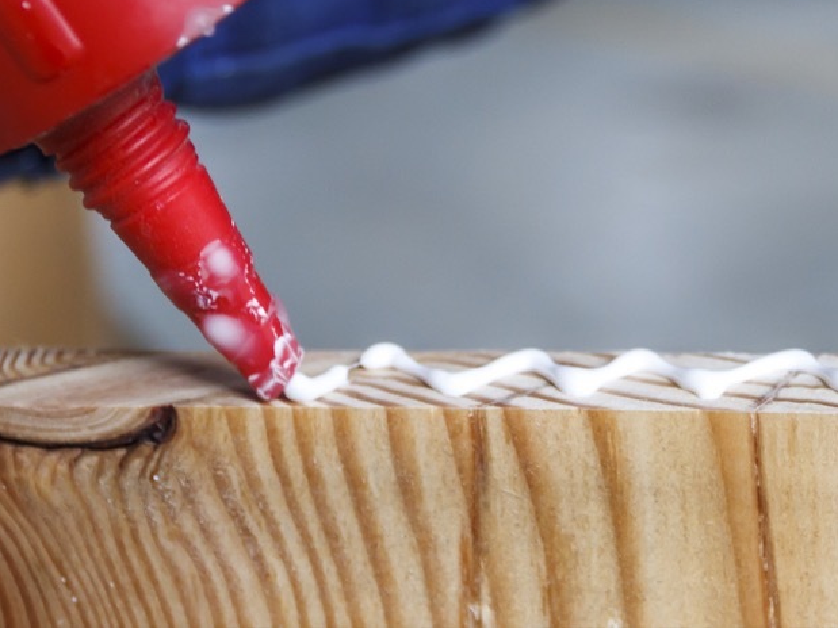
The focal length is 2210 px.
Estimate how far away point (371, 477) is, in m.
0.302
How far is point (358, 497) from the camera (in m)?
0.302
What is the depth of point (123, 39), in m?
0.287
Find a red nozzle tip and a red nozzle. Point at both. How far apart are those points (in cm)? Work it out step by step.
Red nozzle tip: at (178, 225), depth ~ 29.6 cm
Red nozzle: at (108, 45), depth ~ 28.7 cm
Difference across the image ~ 2.5 cm
Depth difference = 29.6 - 28.7 = 0.9 cm
Distance = sqrt(difference across the image**2 + depth difference**2) = sqrt(2.5**2 + 0.9**2) = 2.7 cm
